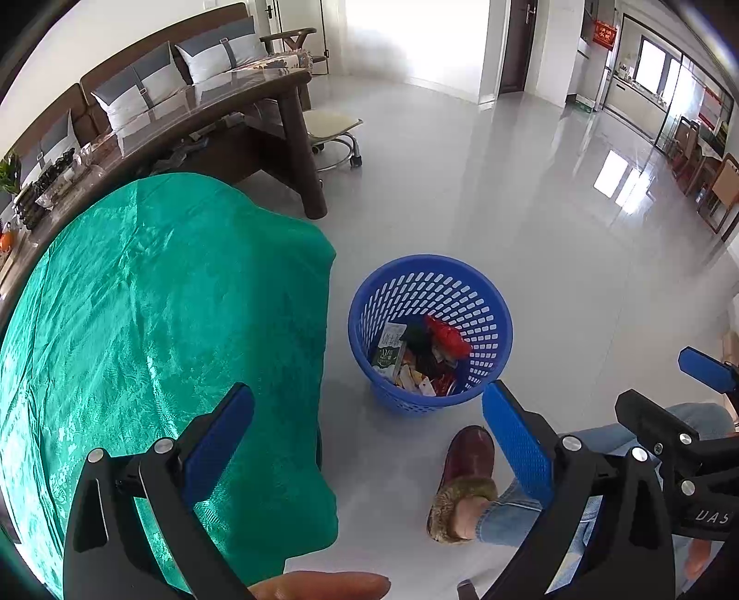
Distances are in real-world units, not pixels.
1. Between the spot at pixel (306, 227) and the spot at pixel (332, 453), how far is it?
approx 18.1 in
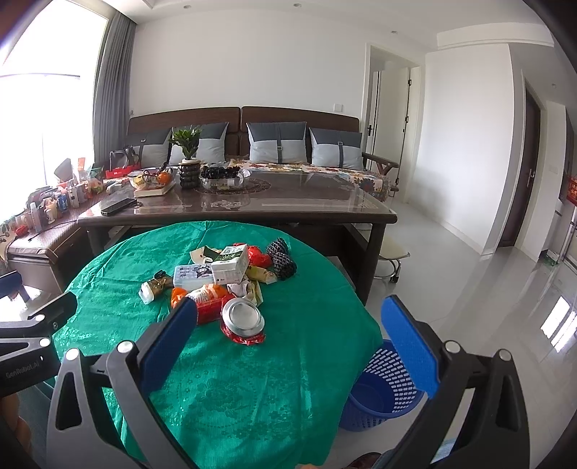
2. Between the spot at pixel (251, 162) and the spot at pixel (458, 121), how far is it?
approx 91.8 in
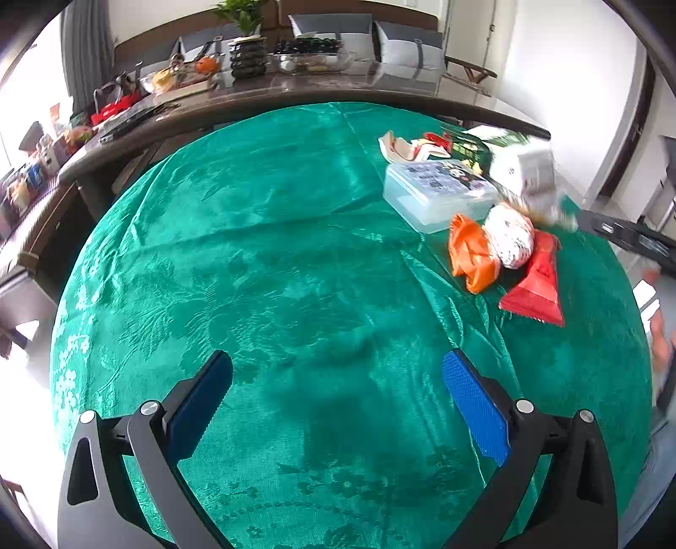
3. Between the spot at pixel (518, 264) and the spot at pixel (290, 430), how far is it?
approx 6.5 in
